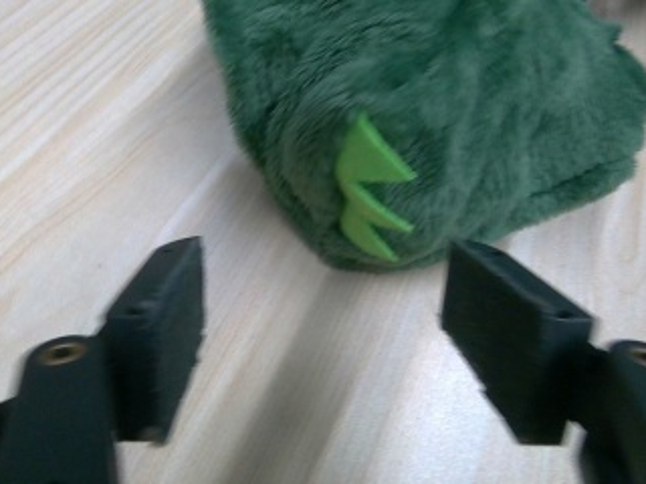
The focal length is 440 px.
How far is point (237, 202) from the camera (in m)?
0.16
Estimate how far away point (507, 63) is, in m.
0.12
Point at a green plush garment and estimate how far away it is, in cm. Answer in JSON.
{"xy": [439, 115], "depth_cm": 11.2}
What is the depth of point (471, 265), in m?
0.09
